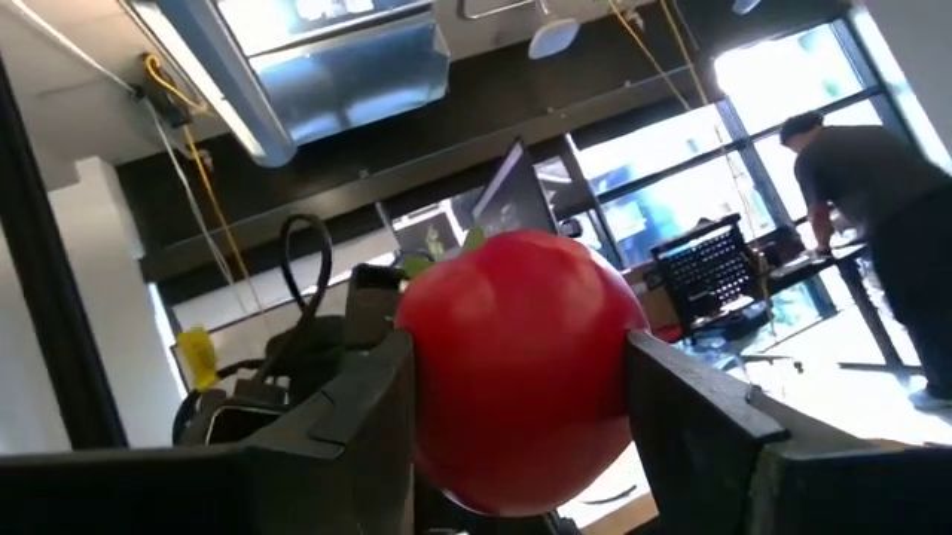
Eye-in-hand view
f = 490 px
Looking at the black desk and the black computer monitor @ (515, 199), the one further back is the black desk.
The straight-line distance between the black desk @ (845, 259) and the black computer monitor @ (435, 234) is 2.591 meters.
